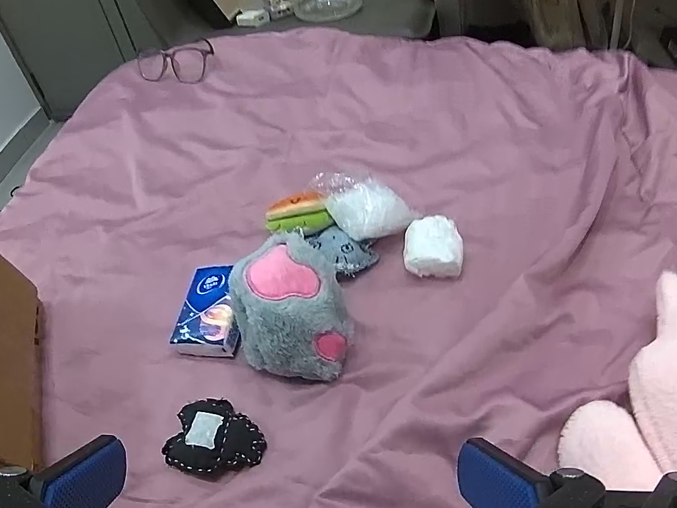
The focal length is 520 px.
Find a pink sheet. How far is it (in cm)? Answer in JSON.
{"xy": [413, 135], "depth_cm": 49.2}
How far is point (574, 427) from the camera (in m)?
0.289
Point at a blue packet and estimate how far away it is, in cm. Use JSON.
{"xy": [206, 322], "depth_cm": 39.2}
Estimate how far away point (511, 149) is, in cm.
44.8
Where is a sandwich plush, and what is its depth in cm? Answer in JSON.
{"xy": [299, 211], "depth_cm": 41.4}
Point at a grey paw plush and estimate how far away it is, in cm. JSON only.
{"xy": [292, 311], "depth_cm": 32.2}
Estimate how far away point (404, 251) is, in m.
0.386
